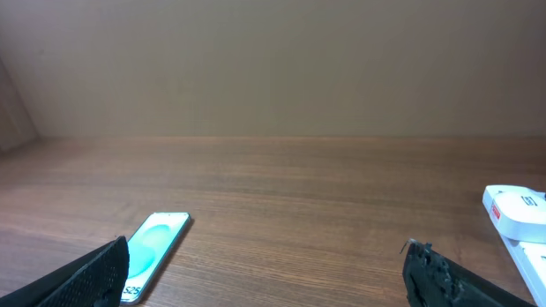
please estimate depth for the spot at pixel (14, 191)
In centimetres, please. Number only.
58.6

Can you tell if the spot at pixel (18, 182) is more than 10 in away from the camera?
Yes.

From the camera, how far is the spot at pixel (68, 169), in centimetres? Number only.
65.6

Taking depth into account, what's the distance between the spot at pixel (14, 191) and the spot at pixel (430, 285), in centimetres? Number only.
77.6

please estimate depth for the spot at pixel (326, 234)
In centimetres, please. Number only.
36.8

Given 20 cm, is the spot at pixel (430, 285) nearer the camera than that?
Yes.

